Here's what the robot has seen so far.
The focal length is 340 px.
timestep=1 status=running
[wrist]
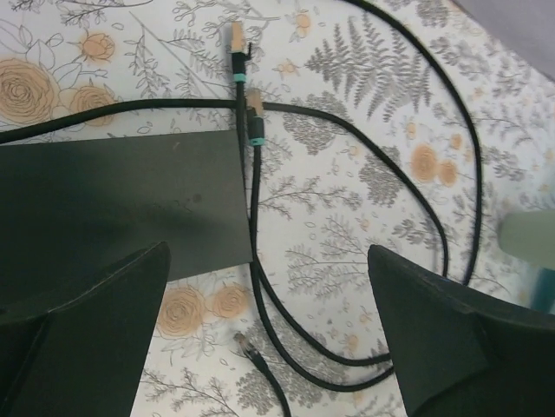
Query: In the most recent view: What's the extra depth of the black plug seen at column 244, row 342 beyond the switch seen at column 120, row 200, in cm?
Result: 6.3 cm.
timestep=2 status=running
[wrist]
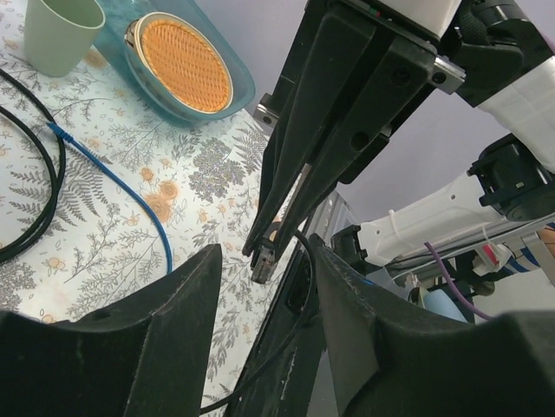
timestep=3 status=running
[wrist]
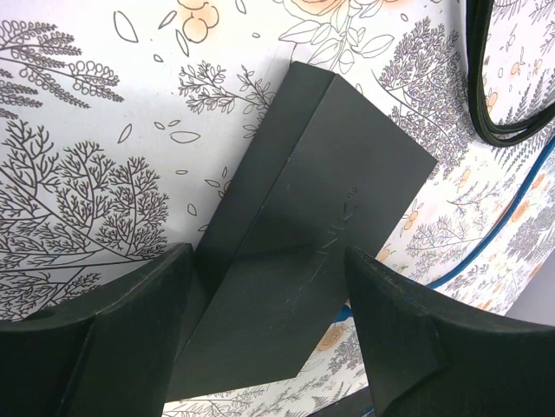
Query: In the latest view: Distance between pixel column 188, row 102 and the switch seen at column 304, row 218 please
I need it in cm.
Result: 6.4 cm.
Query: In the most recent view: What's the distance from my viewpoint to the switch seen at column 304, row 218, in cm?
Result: 14.4 cm.
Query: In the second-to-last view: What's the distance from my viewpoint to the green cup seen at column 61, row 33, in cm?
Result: 40.2 cm.
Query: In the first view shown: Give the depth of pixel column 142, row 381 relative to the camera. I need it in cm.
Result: 25.4 cm.
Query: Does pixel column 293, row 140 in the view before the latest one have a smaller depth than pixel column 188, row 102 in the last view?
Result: Nope.
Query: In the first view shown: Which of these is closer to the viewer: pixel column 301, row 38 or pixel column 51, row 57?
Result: Pixel column 51, row 57.
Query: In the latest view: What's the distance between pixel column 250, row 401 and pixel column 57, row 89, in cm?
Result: 24.5 cm.
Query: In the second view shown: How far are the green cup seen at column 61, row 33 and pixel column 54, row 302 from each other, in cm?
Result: 31.2 cm.
